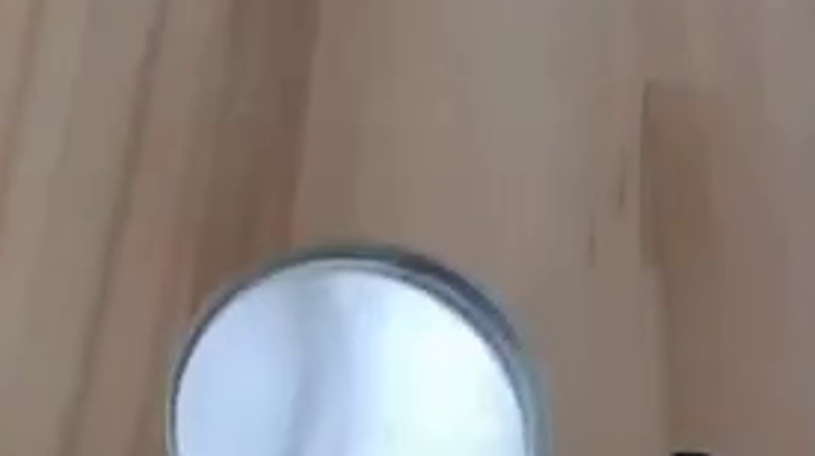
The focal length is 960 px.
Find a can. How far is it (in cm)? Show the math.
Location: (357, 398)
Edges: (170, 448), (546, 448)
Size in the image = 546 - 170 = 376 px
Real size ~ 6.8 cm
Distance = focal length * real size / size in the image = 960 * 6.8 / 376 = 17.4 cm
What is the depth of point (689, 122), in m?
0.316
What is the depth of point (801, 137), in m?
0.318
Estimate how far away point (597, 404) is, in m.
0.277
